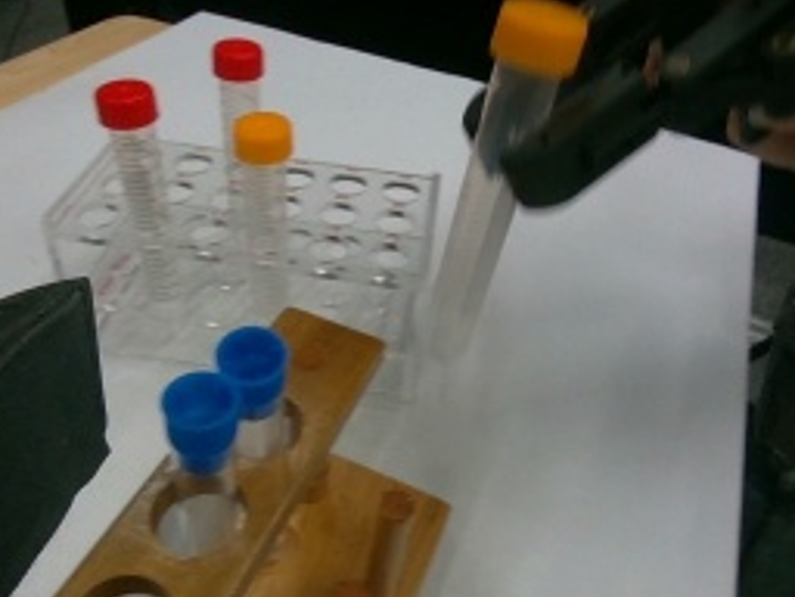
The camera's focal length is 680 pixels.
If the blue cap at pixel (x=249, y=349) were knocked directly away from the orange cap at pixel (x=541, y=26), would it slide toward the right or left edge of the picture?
left

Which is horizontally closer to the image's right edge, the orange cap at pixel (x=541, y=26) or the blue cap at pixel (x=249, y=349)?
the orange cap

